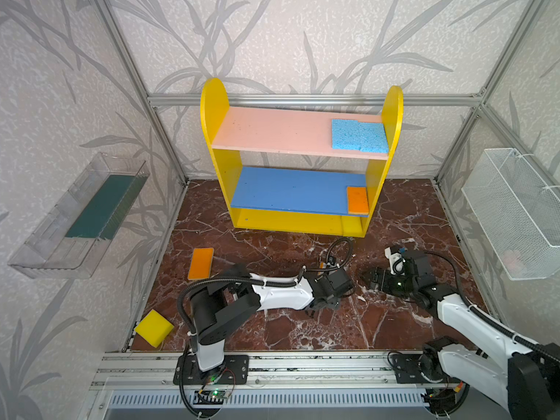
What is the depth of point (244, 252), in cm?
99.9
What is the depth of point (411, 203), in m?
1.152
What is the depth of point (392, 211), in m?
1.123
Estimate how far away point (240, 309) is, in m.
0.459
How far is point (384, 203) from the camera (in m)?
1.155
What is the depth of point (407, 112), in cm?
103.8
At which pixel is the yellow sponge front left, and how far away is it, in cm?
(154, 327), 80.8 cm
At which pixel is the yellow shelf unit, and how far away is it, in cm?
(321, 172), 123.6 cm
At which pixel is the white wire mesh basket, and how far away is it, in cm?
(534, 233), 63.6 cm
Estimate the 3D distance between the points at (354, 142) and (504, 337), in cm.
52.5
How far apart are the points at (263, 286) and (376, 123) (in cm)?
57.4
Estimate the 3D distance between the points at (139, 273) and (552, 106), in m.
1.370
